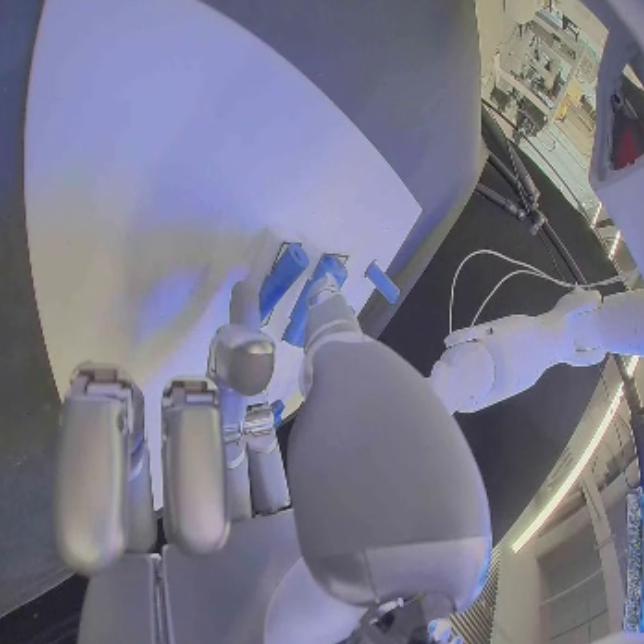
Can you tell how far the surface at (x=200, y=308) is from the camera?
Looks like 13.0cm.
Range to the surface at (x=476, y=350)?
It's 37.6cm away.
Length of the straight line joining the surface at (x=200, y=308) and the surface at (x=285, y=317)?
I'd say 6.6cm.
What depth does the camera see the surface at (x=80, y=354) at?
Maybe 7.8cm.
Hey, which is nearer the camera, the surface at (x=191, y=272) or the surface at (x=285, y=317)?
The nearer one is the surface at (x=191, y=272).
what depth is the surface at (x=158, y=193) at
It's 7.8cm away.
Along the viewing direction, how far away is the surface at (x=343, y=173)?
The surface at (x=343, y=173) sits about 15.9cm away.
